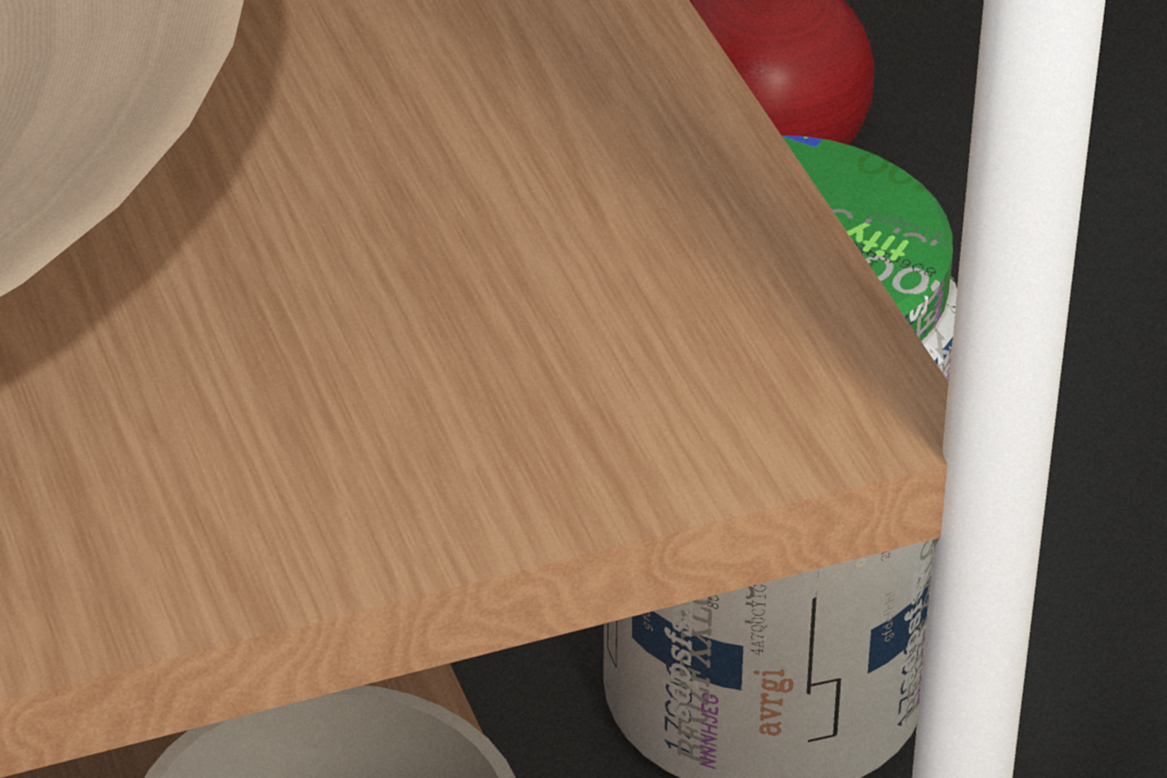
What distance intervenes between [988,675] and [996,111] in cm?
9.4

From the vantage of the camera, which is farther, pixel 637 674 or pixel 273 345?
pixel 637 674

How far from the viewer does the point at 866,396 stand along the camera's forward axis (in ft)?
1.544

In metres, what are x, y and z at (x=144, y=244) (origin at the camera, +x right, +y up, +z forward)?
(-0.062, 0.020, 0.495)

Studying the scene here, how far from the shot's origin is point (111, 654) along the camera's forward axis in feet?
1.422

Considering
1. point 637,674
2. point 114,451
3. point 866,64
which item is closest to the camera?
point 114,451

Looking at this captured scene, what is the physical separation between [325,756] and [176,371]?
231 millimetres

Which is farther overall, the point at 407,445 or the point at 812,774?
the point at 812,774

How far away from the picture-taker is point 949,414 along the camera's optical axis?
45.6 centimetres

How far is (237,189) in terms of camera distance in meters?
0.505

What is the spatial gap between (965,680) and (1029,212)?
8.1 cm

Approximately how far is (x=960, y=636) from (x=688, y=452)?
0.047 meters

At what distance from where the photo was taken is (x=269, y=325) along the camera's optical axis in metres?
0.482

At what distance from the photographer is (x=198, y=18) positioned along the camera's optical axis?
49.7 cm

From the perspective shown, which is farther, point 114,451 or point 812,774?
point 812,774

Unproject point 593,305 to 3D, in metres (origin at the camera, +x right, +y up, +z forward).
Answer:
(0.001, 0.012, 0.485)

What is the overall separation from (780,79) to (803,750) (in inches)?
8.85

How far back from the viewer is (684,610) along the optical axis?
76.5 centimetres

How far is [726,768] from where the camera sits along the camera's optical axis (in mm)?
791

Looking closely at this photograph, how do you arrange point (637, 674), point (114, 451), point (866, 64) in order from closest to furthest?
1. point (114, 451)
2. point (637, 674)
3. point (866, 64)

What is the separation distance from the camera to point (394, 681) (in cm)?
81.3

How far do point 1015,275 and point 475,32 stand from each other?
0.423 ft

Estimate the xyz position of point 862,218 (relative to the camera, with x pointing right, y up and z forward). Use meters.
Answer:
(0.059, 0.036, 0.739)
